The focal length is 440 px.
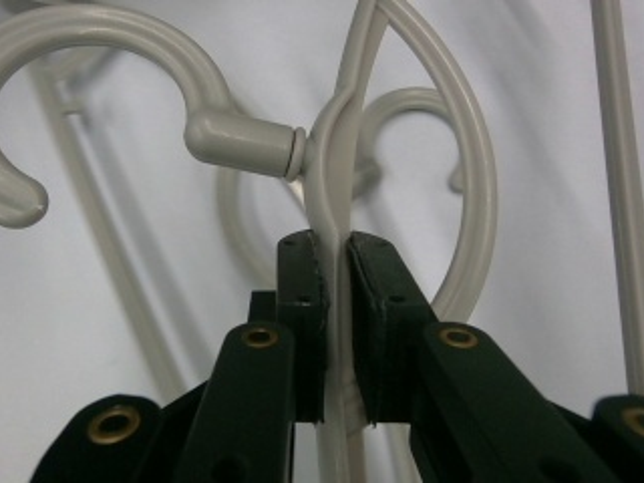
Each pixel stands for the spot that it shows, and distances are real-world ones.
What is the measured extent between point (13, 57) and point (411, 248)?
0.536ft

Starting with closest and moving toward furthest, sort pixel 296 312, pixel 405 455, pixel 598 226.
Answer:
1. pixel 296 312
2. pixel 405 455
3. pixel 598 226

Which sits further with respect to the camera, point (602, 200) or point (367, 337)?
point (602, 200)

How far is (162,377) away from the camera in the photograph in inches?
7.67

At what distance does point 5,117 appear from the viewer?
239 millimetres

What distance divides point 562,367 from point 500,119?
116mm

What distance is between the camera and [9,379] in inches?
7.88

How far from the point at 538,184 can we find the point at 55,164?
9.73 inches

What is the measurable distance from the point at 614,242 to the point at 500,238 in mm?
48

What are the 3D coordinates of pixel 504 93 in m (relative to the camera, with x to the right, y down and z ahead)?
(0.089, -0.073, 0.221)

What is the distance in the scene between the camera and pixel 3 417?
19.5 centimetres

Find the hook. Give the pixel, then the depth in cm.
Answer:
(71, 29), 8.5 cm

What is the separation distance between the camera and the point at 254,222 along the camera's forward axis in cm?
21.2

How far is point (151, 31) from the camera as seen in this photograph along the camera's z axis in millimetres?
90

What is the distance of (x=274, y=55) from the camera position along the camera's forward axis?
237 mm

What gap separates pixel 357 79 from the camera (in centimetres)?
9.9

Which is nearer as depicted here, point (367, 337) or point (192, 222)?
point (367, 337)

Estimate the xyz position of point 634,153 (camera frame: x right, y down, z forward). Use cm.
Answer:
(14.2, -4.0, 20.8)
